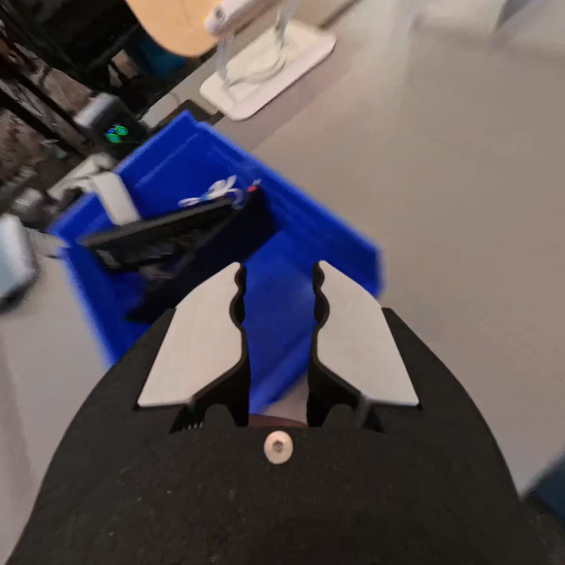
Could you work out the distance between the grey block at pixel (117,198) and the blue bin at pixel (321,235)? Around 0.240 m, point to point.
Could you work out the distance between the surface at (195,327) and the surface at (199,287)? Around 0.025 m, point to point.
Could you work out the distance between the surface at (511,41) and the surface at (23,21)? Around 1.812 m, point to point.
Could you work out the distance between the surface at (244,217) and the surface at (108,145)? Around 0.319 m, point to point.
